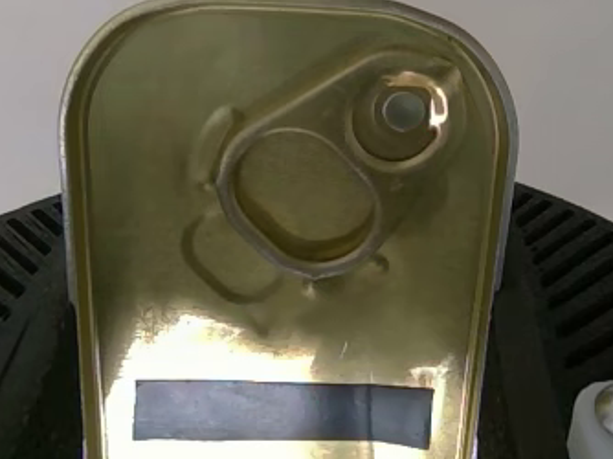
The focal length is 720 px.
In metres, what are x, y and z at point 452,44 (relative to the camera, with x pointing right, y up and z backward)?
(0.017, 0.022, -0.083)

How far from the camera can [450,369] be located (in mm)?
94

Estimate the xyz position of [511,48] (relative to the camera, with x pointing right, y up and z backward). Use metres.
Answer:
(0.059, 0.052, -0.200)

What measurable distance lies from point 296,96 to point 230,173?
0.040ft

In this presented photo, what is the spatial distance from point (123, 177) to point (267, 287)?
22mm

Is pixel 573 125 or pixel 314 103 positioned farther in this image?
pixel 573 125

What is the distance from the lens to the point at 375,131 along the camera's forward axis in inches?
3.37

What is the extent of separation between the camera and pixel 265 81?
3.33 inches

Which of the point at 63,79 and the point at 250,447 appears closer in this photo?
the point at 250,447

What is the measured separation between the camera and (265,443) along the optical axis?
3.84 inches

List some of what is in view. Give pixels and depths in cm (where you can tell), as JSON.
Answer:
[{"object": "dark strip", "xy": [281, 412], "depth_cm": 9.6}, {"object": "pull ring", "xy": [303, 199]}]

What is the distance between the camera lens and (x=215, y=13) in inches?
3.25

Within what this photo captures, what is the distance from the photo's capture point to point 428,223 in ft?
0.291

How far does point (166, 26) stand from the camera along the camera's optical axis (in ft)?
0.272

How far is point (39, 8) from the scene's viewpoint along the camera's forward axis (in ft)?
0.715

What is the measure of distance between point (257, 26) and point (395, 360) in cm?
4.5

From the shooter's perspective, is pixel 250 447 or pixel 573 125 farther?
pixel 573 125
